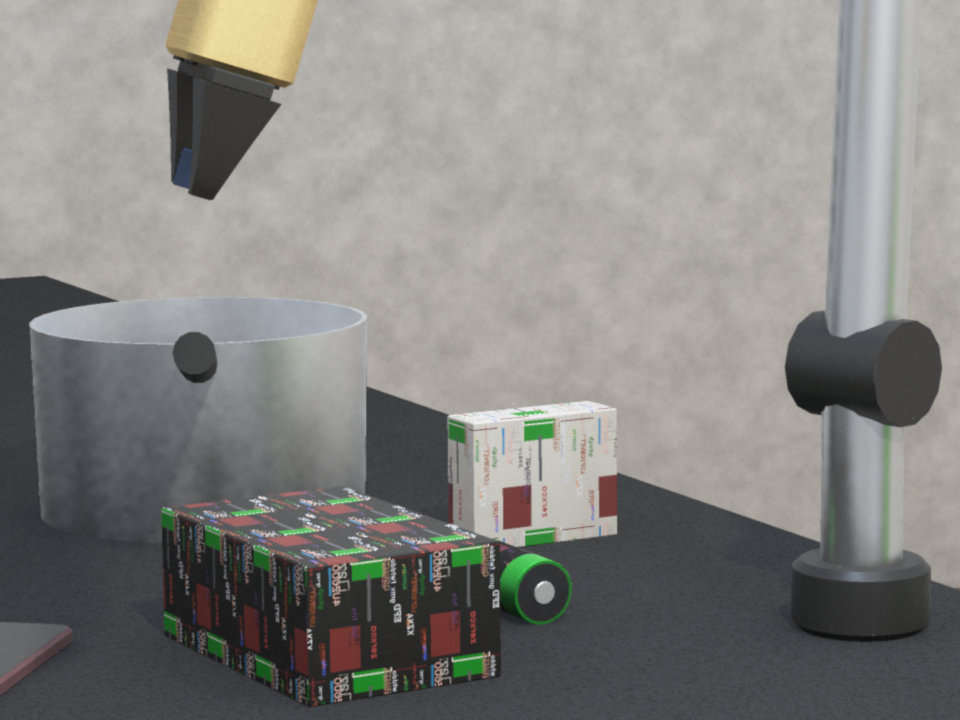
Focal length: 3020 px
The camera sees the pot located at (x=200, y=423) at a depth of 1.71 m.
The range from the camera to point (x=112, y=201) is 4.83 m.
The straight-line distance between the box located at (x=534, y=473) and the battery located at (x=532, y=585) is 0.19 m.
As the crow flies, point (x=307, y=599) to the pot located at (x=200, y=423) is 0.36 m.
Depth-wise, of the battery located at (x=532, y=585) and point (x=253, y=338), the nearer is the battery located at (x=532, y=585).
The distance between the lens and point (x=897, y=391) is 1.46 m.
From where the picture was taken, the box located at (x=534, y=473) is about 1.70 m away.
